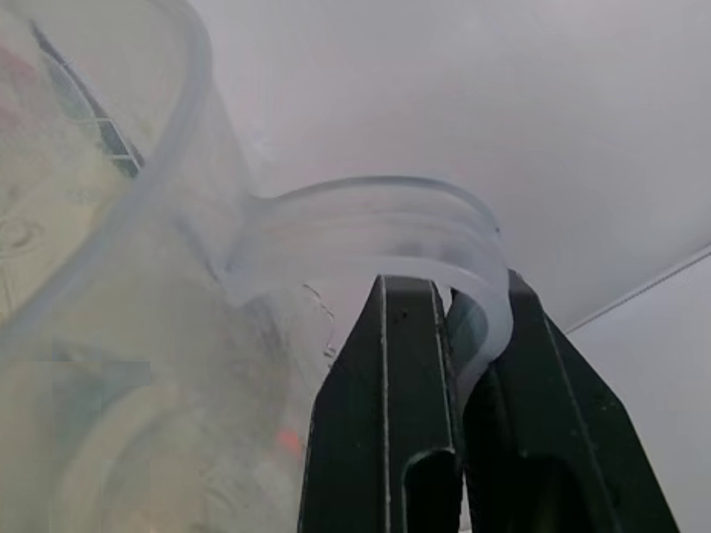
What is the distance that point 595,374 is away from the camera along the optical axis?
0.09 m

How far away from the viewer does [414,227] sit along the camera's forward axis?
0.07 metres

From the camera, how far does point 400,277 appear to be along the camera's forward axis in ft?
0.24

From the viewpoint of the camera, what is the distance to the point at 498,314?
0.07 meters

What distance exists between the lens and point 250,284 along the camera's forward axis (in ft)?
0.23

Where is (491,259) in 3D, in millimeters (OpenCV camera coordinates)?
(16, -1, 73)

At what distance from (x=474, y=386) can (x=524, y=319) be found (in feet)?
0.05

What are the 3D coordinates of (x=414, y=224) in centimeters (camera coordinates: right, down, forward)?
(0.7, -0.5, 7.1)

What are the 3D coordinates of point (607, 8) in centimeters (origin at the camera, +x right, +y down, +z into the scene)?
(26.0, -26.6, 61.2)

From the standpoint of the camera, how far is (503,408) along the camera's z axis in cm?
7.6

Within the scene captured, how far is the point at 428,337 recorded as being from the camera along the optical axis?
0.232 ft

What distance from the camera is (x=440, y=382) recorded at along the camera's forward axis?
6.7 centimetres

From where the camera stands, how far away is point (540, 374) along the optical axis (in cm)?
6.8
